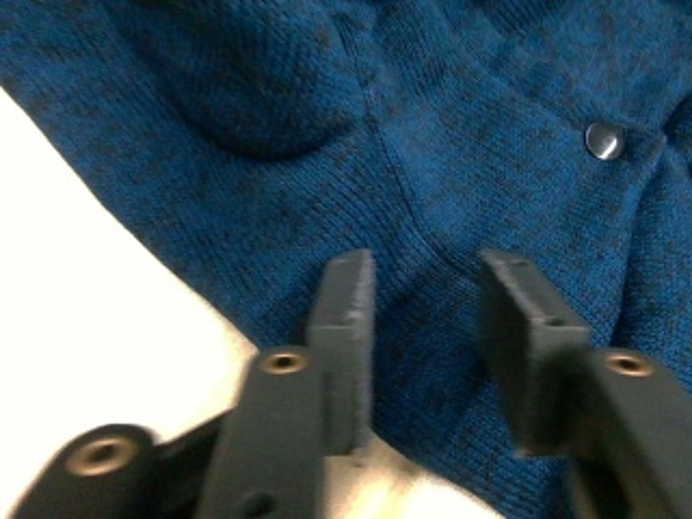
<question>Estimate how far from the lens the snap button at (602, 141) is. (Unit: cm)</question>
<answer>12.0</answer>
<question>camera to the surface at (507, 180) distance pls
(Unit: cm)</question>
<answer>10.9</answer>
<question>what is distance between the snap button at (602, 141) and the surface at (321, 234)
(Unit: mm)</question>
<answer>83</answer>
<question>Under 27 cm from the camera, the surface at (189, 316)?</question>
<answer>yes</answer>
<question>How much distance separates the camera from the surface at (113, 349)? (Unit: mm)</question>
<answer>112</answer>
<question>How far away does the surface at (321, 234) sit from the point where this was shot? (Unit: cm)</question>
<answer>9.4</answer>
